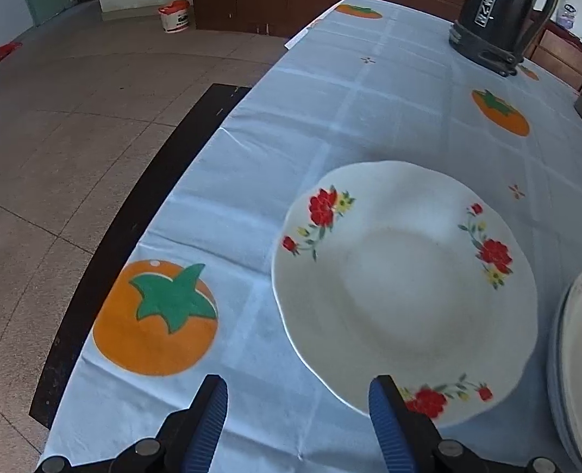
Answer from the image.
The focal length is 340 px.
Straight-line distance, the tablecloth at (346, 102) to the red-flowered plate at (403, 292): twenty-one centimetres.
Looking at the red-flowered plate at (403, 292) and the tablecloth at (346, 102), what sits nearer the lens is the red-flowered plate.
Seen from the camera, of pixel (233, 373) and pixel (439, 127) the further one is pixel (439, 127).
